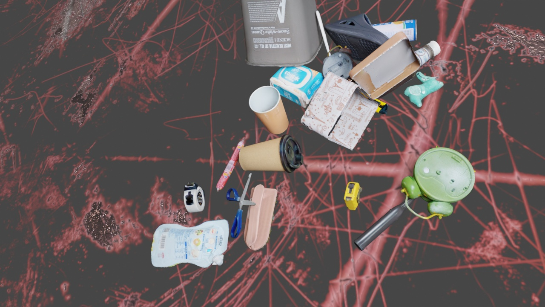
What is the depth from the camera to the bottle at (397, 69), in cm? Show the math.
Opposite edges: (365, 95), (434, 40)
Physical size across the view ≈ 21.8 cm
Size in pixels = √((434 - 365)² + (95 - 40)²) = 88 px
Focal length ≈ 390 px
Depth = focal length × physical size / size in pixels = 390 × 21.8 / 88 = 96.6 cm
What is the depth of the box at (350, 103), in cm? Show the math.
Opposite edges: (403, 33), (320, 134)
Physical size across the view ≈ 28.9 cm
Size in pixels = √((403 - 320)² + (134 - 33)²) = 131 px
Depth = focal length × physical size / size in pixels = 390 × 28.9 / 131 = 86.0 cm
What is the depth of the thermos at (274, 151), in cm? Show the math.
Opposite edges: (240, 166), (301, 149)
Physical size across the view ≈ 15.3 cm
Size in pixels = √((301 - 240)² + (166 - 149)²) = 63 px
Depth = focal length × physical size / size in pixels = 390 × 15.3 / 63 = 94.7 cm
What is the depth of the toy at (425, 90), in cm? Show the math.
Opposite edges: (434, 77), (414, 104)
Physical size across the view ≈ 8.2 cm
Size in pixels = √((434 - 414)² + (104 - 77)²) = 34 px
Depth = focal length × physical size / size in pixels = 390 × 8.2 / 34 = 94.1 cm
